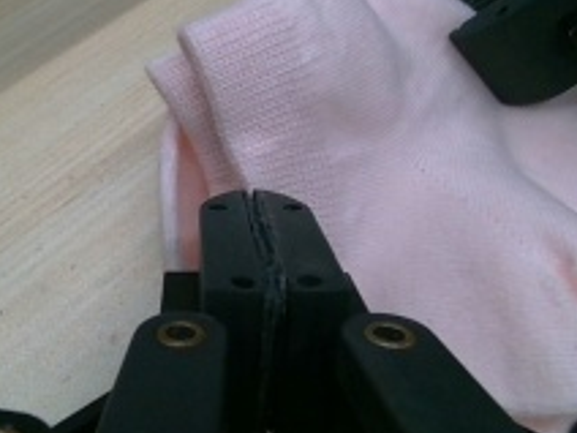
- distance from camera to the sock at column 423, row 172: 4.3 inches.
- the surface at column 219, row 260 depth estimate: 3.0 inches.
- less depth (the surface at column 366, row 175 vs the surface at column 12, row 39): The surface at column 366, row 175.
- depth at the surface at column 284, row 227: 3.3 inches.
